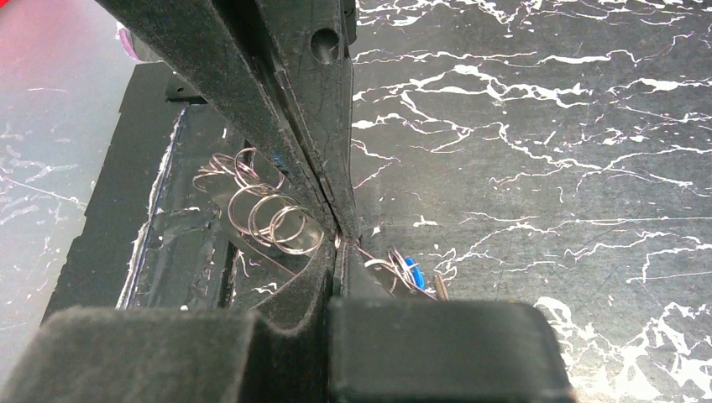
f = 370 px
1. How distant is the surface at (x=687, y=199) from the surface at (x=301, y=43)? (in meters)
About 0.298 m.
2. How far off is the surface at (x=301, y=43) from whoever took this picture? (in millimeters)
Around 95 mm.
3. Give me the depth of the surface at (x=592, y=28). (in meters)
About 0.344 m.
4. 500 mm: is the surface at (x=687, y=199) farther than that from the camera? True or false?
false
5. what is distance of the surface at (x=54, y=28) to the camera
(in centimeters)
Looks like 40.1 cm.
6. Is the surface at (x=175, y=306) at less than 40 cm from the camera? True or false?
true
